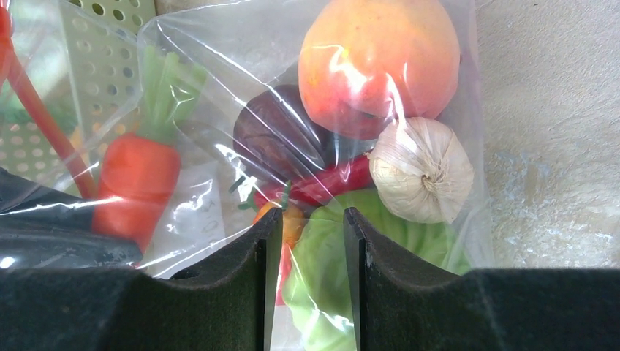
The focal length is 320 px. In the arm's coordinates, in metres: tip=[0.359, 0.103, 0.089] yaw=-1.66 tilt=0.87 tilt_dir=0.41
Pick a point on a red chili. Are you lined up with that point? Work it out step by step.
Red chili: at (343, 178)
Going straight down, the gripper lands at: (332, 204)
Error right in the image ≈ 0.005 m
Error up in the image ≈ 0.013 m
Image right, in the arm's axes = (cos(yaw), sin(yaw)) = (cos(-1.66), sin(-1.66)) = (-0.089, -0.996)
Image up, in the arm's axes = (-sin(yaw), cos(yaw)) = (0.996, -0.089)
Move = error right × image right + error up × image up = 0.005 × (-0.089, -0.996) + 0.013 × (0.996, -0.089) = (0.013, -0.006) m
Goal = tip + move = (0.359, 0.103) + (0.013, -0.006) = (0.372, 0.097) m
Length of the move = √(0.013² + (-0.006)²) = 0.014 m
Lined up (within 0.02 m)? 0.014 < 0.02, so yes
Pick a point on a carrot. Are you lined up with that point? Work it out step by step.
Carrot: at (140, 164)
Going straight down, the gripper lands at: (332, 204)
Error right in the image ≈ -0.111 m
Error up in the image ≈ 0.019 m
Image right, in the arm's axes = (cos(yaw), sin(yaw)) = (cos(-1.66), sin(-1.66)) = (-0.089, -0.996)
Image up, in the arm's axes = (-sin(yaw), cos(yaw)) = (0.996, -0.089)
Move = error right × image right + error up × image up = -0.111 × (-0.089, -0.996) + 0.019 × (0.996, -0.089) = (0.029, 0.109) m
Goal = tip + move = (0.359, 0.103) + (0.029, 0.109) = (0.388, 0.212) m
Length of the move = √(0.029² + 0.109²) = 0.113 m
Lined up (within 0.02 m)? 0.113 ≥ 0.02, so no
